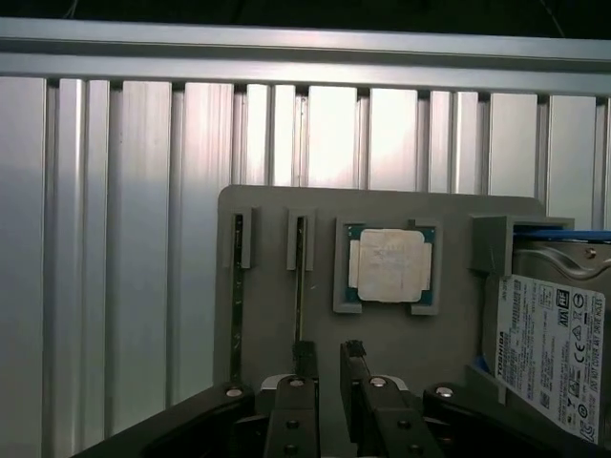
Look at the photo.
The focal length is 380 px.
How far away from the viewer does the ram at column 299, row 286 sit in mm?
217 millimetres
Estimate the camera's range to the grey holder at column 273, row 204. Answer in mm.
235 millimetres
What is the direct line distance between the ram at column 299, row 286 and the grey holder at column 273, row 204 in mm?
55 millimetres
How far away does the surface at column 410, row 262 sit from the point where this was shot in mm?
223 millimetres
